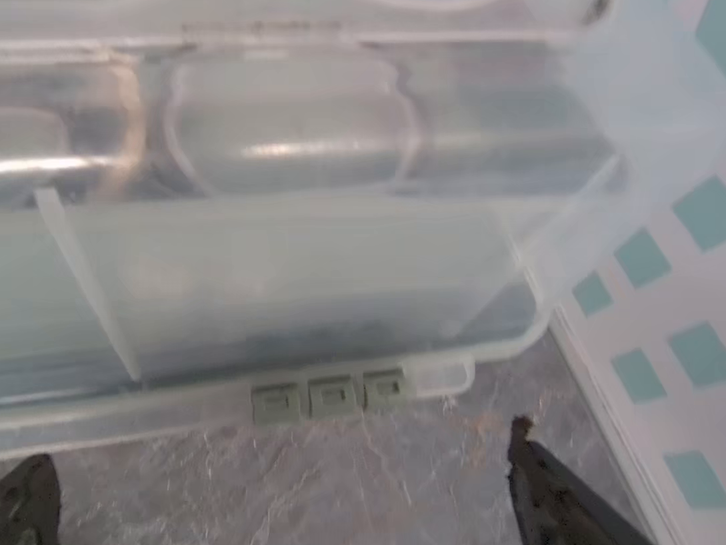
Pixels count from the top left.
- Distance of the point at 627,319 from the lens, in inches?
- 13.6 in, roughly.
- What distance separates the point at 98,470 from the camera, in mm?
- 221 mm or so.
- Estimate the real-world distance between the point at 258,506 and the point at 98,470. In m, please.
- About 0.086 m.
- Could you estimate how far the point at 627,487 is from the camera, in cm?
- About 30.9 cm from the camera.
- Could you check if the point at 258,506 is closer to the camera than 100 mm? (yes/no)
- No.
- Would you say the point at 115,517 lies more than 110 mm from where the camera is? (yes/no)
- Yes.
